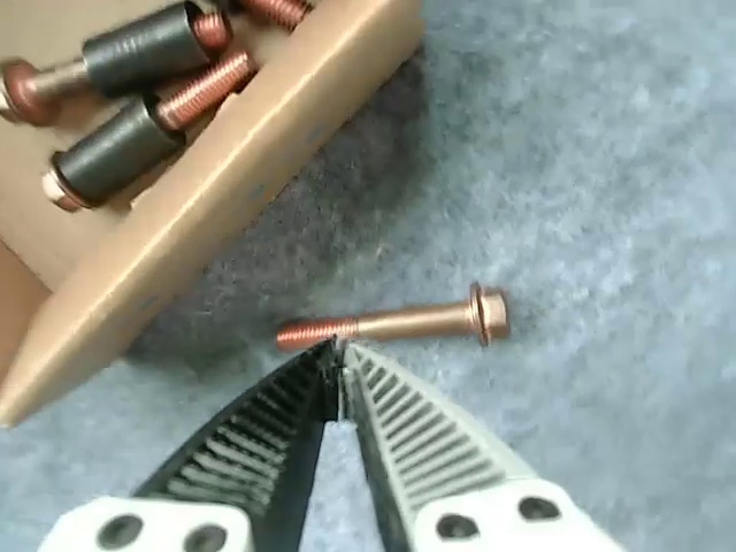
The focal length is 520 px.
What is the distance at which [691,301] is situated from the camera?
150mm

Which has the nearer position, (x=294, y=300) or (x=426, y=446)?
(x=426, y=446)

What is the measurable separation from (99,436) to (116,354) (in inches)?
1.84

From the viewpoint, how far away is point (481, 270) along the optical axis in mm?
161

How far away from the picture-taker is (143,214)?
146 millimetres

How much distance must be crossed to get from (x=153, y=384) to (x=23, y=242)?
0.069 meters

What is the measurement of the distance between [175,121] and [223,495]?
0.115 metres

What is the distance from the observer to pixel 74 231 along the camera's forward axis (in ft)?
0.602

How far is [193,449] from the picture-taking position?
0.300ft

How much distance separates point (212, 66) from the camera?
154 millimetres

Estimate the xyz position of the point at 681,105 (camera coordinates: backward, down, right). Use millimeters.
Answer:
(-140, -46, 85)

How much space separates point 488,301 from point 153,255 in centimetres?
9.4

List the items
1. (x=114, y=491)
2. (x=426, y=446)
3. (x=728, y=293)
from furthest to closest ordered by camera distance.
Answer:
1. (x=114, y=491)
2. (x=728, y=293)
3. (x=426, y=446)

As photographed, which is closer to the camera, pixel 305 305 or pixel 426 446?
pixel 426 446

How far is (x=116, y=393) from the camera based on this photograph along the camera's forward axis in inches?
7.82

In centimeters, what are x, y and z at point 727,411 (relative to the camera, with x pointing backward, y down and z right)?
(-15.5, 4.0, 10.7)

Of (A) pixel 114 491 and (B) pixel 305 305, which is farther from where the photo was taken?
(A) pixel 114 491

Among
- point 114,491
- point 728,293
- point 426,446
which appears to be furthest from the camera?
point 114,491

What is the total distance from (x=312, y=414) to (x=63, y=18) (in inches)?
6.04

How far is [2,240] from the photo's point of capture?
7.32 inches

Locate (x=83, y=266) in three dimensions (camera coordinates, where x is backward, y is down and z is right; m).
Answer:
(-0.172, -0.003, -0.094)

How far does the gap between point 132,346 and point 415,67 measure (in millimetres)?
139

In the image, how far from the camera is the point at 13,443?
0.215 meters
